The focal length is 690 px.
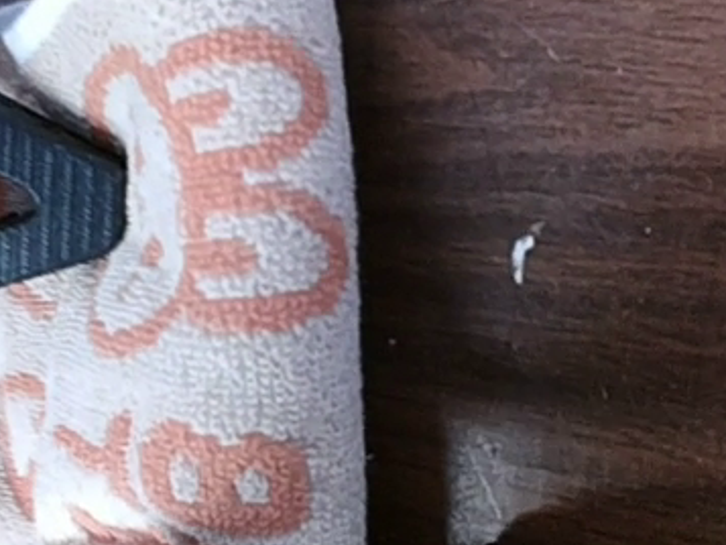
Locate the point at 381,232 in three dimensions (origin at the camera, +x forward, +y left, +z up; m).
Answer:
(0.104, -0.003, 0.006)

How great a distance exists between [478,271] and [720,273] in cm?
3.4

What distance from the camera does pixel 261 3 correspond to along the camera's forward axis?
8.8 centimetres

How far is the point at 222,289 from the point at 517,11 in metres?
0.056

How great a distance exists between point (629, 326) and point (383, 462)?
0.044 m

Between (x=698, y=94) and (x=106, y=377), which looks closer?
(x=698, y=94)

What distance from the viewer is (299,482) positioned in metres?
0.089

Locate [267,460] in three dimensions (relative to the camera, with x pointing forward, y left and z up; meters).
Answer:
(0.088, 0.012, -0.025)

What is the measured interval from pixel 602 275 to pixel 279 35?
0.177ft

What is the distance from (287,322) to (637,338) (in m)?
0.046

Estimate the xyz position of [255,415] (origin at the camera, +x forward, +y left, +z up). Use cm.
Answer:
(8.8, 1.4, -1.9)

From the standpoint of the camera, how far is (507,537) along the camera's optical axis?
97 millimetres

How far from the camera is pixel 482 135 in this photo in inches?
3.75

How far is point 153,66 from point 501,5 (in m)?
0.051

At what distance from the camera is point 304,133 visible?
8.9 centimetres

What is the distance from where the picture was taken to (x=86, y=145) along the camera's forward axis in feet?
0.341

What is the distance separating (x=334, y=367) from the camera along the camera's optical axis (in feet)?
0.299

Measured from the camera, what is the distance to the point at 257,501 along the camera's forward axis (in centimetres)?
8.8

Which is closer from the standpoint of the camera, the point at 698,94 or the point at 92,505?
the point at 698,94

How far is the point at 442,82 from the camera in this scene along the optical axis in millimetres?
98
